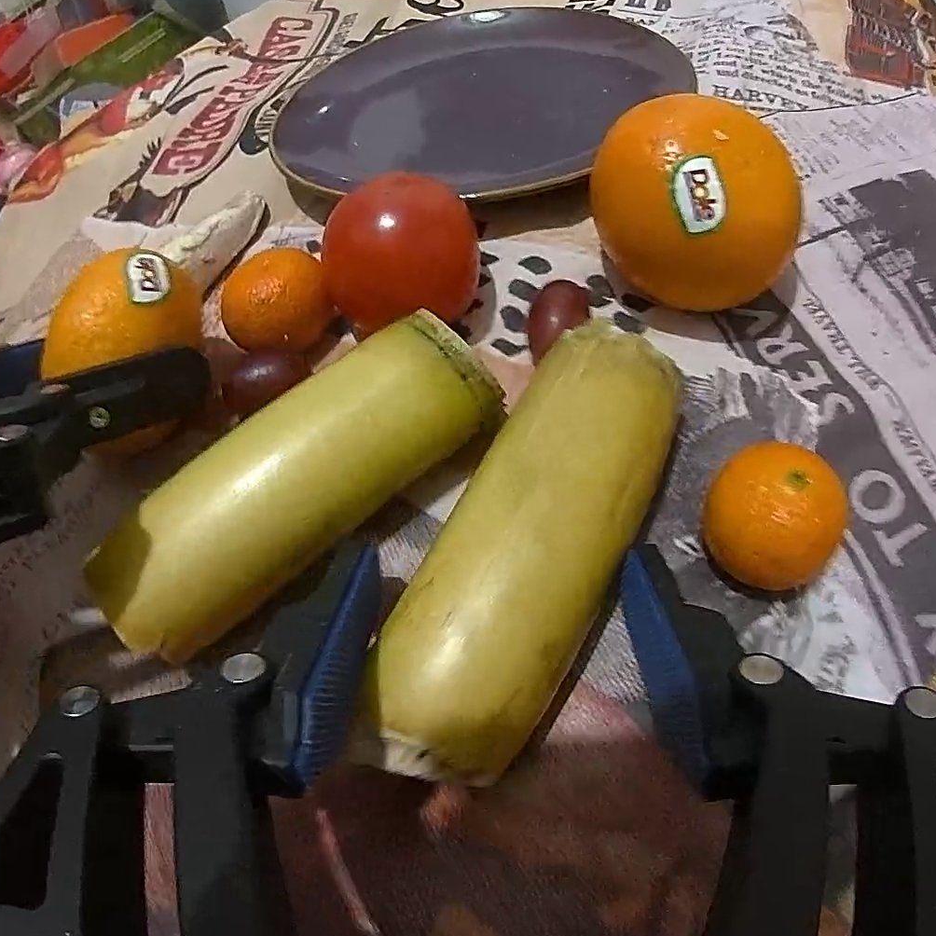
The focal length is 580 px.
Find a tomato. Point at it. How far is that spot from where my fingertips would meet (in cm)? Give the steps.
Where the fingertips would meet: pixel (501, 579), depth ≈ 12.9 cm
Tomato: pixel (400, 250), depth ≈ 14.7 cm
Ahead = object depth − fingertip depth = 14.7 − 12.9 = 1.8 cm
Right of the fingertips ≈ -2.7 cm
Down from the fingertips ≈ -8.1 cm
Straight-line distance = √(ahead² + right² + down²) = √(1.8² + (-2.7)² + (-8.1)²) = 8.7 cm
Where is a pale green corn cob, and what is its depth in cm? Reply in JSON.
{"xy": [524, 557], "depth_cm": 10.1}
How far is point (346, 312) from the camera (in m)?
0.16
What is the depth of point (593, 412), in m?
0.12
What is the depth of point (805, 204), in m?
0.18
